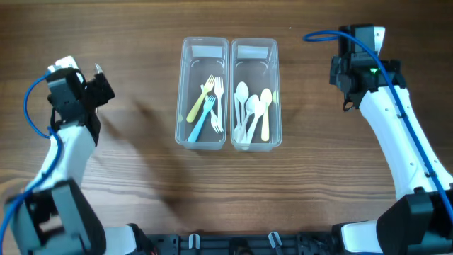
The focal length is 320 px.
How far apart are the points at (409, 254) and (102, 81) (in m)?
0.715
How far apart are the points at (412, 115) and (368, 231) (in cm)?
22.4
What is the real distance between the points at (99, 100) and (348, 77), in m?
0.567
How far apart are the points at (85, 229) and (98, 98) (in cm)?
42.2
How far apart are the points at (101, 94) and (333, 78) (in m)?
0.551
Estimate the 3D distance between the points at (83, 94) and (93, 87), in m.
0.098
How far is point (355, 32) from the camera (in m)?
0.567
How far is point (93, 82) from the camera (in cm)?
75.9
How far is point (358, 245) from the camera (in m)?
0.621
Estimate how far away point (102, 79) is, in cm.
79.1
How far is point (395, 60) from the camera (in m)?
0.679
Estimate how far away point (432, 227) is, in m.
0.445
